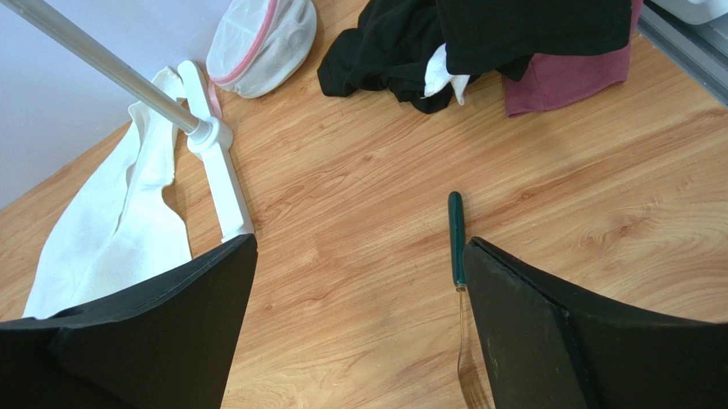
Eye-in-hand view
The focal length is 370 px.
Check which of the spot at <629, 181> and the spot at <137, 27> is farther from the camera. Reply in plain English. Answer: The spot at <137, 27>, by depth.
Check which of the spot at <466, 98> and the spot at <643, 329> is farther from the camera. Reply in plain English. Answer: The spot at <466, 98>, by depth.
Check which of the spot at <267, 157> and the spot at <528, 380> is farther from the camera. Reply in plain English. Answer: The spot at <267, 157>, by depth.
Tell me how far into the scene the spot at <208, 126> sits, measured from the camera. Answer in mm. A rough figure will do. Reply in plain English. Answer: It's about 483 millimetres away.
